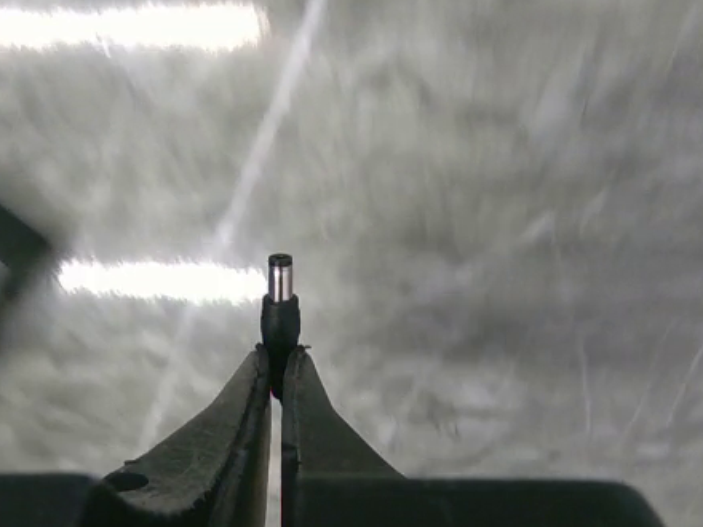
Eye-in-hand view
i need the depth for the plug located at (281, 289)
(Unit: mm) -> 136
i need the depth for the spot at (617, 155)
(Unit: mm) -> 177
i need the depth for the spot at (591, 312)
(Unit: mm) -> 189
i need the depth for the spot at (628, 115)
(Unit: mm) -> 174
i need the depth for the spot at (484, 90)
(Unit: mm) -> 174
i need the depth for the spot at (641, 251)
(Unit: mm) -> 184
